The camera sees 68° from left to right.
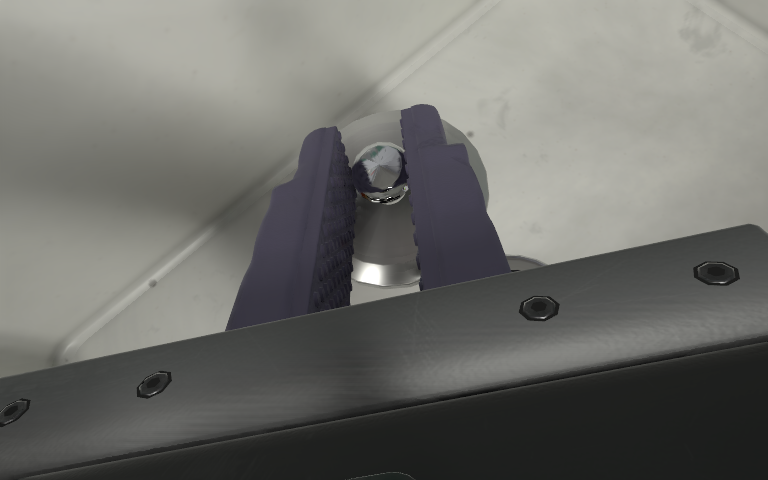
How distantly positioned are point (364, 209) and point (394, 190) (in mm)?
21

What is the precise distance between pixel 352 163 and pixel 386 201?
2.9 centimetres

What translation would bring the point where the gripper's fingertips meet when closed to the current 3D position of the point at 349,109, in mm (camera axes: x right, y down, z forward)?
(-23, -65, 223)

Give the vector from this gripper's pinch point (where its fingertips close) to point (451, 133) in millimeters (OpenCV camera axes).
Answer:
(26, -9, 18)

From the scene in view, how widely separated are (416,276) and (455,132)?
0.179 feet

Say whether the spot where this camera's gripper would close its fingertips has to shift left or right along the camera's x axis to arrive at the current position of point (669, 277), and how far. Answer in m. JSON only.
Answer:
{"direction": "right", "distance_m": 0.036}

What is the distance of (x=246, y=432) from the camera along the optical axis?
0.06m

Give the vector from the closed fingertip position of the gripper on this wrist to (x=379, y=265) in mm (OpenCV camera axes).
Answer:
(1, 37, 6)

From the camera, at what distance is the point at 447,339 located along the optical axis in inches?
2.68

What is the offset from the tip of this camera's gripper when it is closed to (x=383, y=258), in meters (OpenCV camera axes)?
(0.002, 0.035, 0.006)

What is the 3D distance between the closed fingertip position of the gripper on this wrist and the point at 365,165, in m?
0.007

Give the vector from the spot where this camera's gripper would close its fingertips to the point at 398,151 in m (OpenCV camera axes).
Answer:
(0.007, 0.000, -0.003)

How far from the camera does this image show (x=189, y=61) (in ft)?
0.97

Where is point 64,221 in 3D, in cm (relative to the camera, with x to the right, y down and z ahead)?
(-17.9, -1.0, 31.8)

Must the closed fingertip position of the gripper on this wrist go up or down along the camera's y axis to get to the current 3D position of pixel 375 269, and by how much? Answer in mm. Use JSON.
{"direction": "down", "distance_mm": 39}

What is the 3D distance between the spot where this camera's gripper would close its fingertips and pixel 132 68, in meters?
0.17

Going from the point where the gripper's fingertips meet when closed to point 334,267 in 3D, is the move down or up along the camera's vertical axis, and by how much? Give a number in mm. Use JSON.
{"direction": "down", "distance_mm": 35}

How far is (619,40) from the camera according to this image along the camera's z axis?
391 millimetres

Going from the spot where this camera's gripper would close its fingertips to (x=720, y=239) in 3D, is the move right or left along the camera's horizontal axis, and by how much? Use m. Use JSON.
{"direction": "right", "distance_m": 0.044}

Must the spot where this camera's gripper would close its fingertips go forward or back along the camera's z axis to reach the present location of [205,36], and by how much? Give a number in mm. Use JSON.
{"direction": "forward", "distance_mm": 109}
